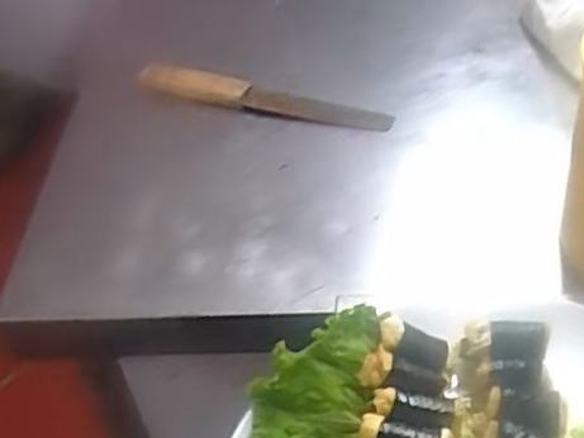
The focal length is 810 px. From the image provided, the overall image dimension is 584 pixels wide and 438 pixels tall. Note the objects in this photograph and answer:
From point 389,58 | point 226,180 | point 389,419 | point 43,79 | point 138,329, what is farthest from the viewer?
point 43,79

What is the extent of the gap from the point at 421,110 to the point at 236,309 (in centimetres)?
30.6

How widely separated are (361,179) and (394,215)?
1.94 inches

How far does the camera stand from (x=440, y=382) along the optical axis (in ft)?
1.700

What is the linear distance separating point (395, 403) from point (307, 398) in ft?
0.184

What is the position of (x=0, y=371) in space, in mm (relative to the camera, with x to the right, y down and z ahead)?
(-547, 290, 1572)

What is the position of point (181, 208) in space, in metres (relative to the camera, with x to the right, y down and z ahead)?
(-0.100, -0.009, 0.765)

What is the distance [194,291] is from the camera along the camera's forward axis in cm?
67.0

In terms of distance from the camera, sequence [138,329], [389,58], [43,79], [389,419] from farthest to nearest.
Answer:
1. [43,79]
2. [389,58]
3. [138,329]
4. [389,419]

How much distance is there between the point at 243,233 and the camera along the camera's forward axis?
2.389ft

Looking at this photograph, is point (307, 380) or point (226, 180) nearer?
point (307, 380)

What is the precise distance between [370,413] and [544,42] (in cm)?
52.6

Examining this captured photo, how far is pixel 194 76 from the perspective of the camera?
87.3 cm

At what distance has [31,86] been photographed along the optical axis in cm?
209.1

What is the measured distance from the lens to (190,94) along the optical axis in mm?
878

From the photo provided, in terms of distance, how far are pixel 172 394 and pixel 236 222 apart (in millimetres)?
170

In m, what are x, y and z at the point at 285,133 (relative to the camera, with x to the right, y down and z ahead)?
(-0.005, -0.084, 0.818)

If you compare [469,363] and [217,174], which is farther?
[217,174]

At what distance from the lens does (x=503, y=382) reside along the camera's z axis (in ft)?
1.683

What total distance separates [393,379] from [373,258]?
205 mm

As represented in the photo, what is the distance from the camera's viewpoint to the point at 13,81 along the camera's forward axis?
214.8cm

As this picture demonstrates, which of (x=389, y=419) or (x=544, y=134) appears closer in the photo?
(x=389, y=419)

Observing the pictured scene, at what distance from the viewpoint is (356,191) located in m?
0.749
